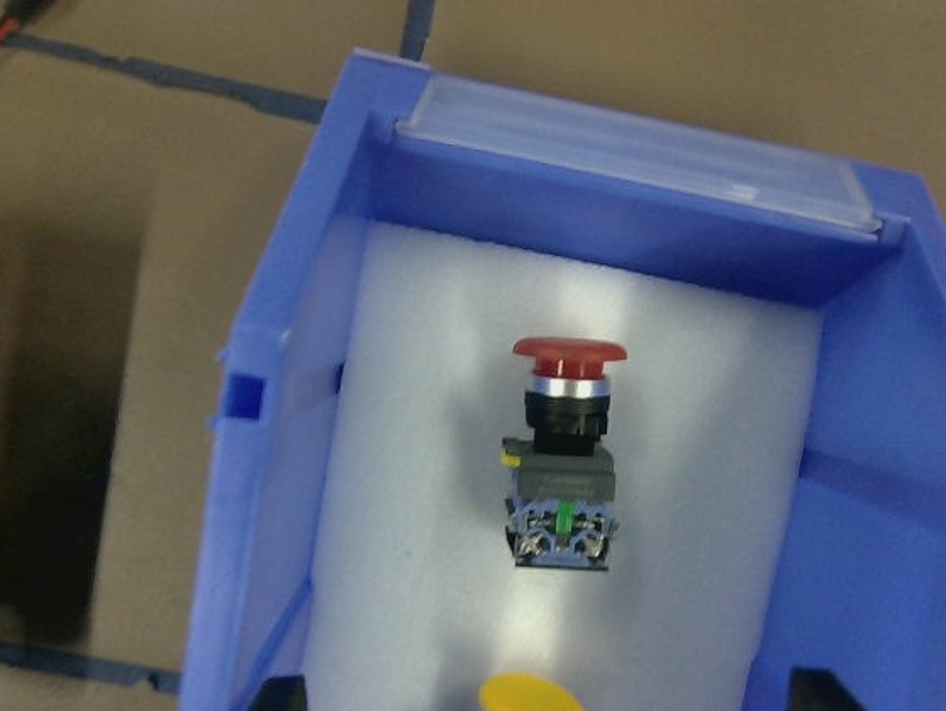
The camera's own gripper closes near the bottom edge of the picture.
axial distance tip to the yellow button @ 528,708:
11.0 cm
EE vertical move in image to aim at the yellow button @ 528,708:
down
